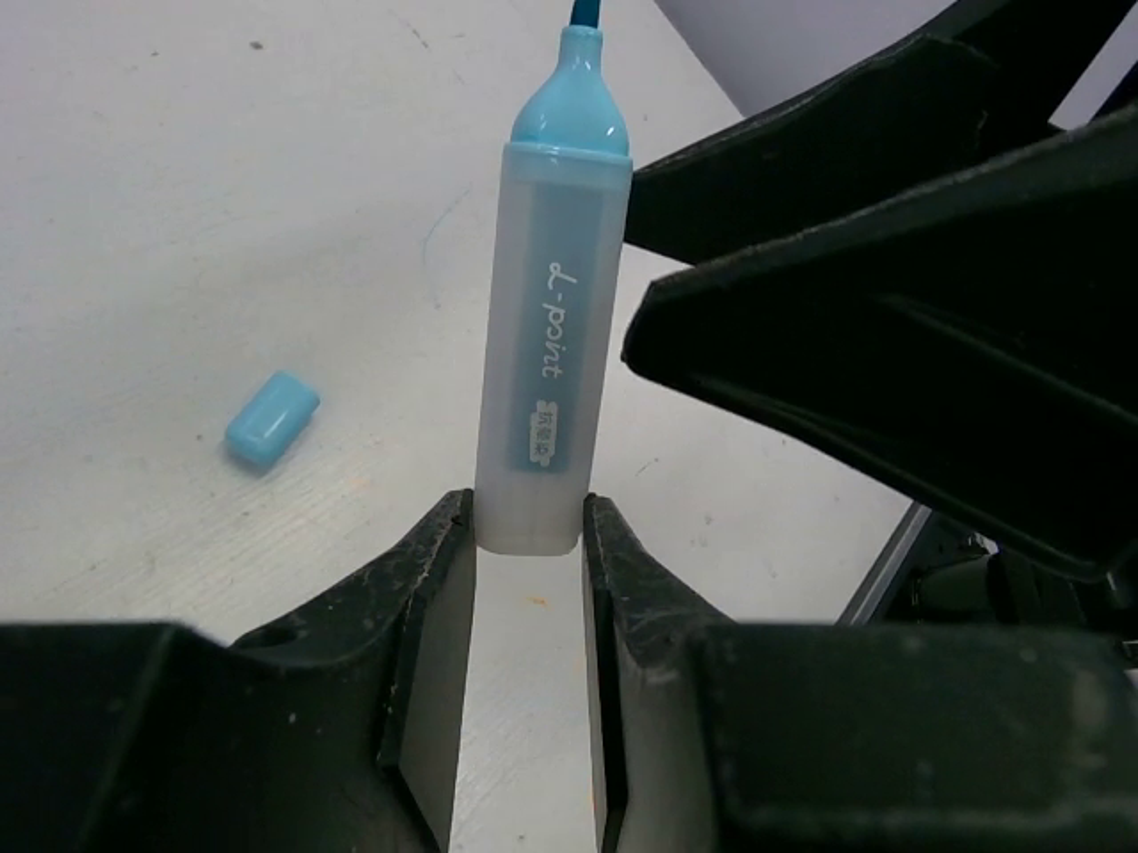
- Give your best guess for how wide the blue cap at (271, 422) is. Use cm. Use a full sentence.
- The blue cap at (271, 422) is approximately 2.4 cm in width.
- Which one's nearer, the blue marker at (566, 167) or the blue cap at (271, 422)? Use a full sentence.
- Depth-wise, of the blue marker at (566, 167) and the blue cap at (271, 422), the nearer is the blue marker.
- Any idea how far the blue marker at (566, 167) is from the blue cap at (271, 422) (cm)? Use a full sentence.
- The distance from the blue marker at (566, 167) to the blue cap at (271, 422) is 22.1 cm.
- How long is the blue cap at (271, 422) in reality (cm)? Use a full sentence.
- End to end, the blue cap at (271, 422) spans about 4.2 cm.
